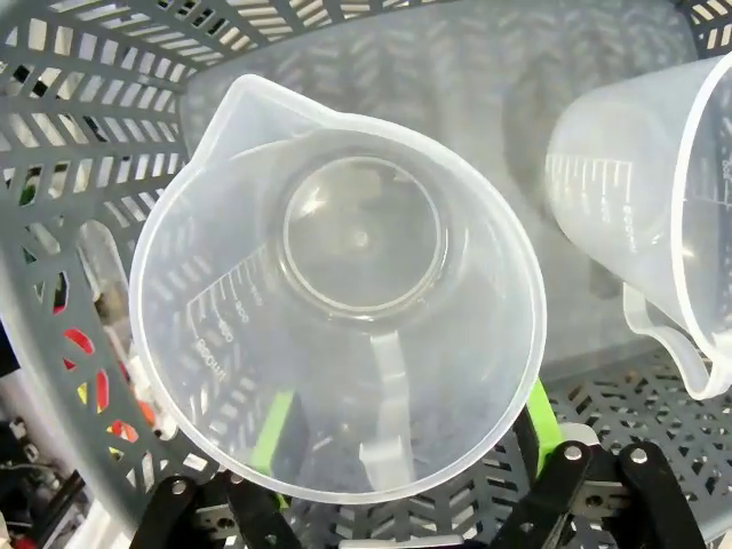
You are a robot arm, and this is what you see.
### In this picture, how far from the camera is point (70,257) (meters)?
0.11 meters.

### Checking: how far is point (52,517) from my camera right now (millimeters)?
942 millimeters.

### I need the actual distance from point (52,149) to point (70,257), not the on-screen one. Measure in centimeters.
4 centimeters.

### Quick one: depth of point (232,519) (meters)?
0.09 meters.

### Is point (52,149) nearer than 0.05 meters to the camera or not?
No.

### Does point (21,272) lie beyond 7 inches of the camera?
No.

